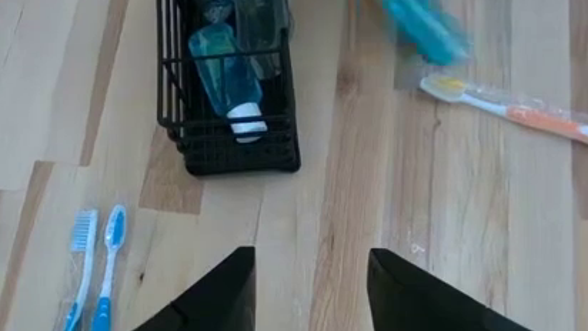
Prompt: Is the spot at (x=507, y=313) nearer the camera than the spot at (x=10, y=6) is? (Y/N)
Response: Y

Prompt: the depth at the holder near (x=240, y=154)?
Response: 0.325 m

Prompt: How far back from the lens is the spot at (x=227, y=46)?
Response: 0.331 m

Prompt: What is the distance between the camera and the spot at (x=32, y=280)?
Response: 0.317 m

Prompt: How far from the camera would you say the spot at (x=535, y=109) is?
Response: 0.353 m

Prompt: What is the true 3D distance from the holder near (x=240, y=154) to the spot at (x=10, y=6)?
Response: 0.244 m

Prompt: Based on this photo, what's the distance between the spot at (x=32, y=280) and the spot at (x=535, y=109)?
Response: 0.389 m

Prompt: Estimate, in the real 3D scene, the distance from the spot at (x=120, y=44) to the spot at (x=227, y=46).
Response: 0.102 m

